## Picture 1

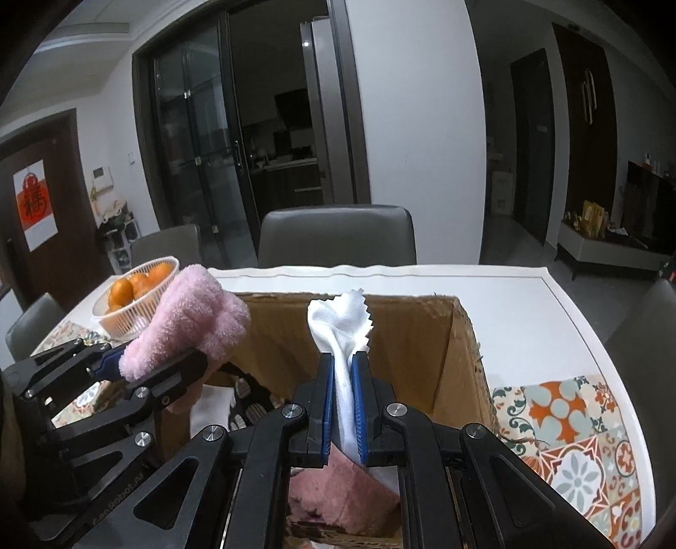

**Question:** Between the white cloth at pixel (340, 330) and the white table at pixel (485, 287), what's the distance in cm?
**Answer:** 38.1 cm

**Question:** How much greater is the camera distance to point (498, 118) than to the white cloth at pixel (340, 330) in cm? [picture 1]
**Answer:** 213.8 cm

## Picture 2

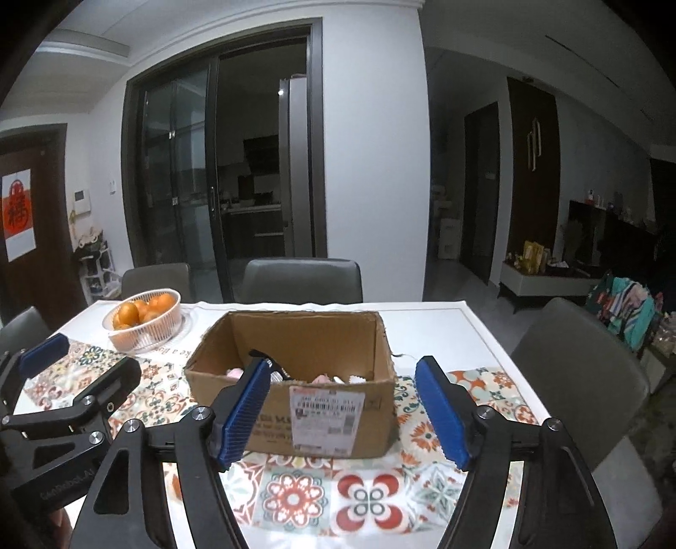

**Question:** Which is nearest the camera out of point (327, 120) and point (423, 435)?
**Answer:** Point (423, 435)

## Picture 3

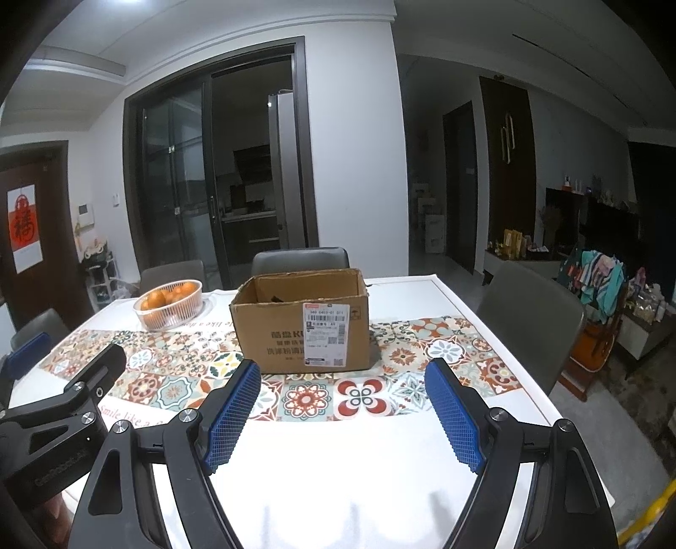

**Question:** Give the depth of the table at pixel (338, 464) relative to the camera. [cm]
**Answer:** 28.5 cm

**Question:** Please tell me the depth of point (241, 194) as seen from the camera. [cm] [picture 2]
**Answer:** 342.7 cm

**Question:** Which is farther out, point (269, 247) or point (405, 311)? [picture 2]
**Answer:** Point (269, 247)

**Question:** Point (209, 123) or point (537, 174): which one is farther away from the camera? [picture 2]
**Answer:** Point (537, 174)

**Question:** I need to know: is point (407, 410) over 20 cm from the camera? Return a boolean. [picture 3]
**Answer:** True

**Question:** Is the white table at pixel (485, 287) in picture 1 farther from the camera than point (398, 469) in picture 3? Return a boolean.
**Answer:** True

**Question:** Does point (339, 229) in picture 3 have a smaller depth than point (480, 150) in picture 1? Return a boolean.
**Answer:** False

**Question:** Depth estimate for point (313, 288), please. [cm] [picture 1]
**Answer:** 48.1 cm

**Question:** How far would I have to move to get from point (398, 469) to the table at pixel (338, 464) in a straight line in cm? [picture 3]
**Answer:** 7.8 cm

